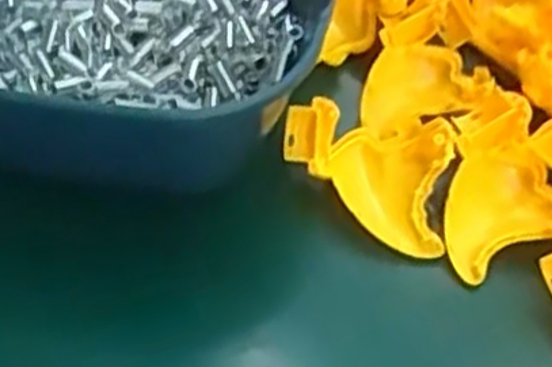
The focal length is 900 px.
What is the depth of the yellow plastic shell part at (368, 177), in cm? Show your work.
Edges: (283, 157), (454, 157)
Physical size ~ 7.0 cm
Apparent size = 454 - 283 = 171 px
Distance from the camera = focal length * physical size / apparent size = 900 * 7.0 / 171 = 36.8 cm
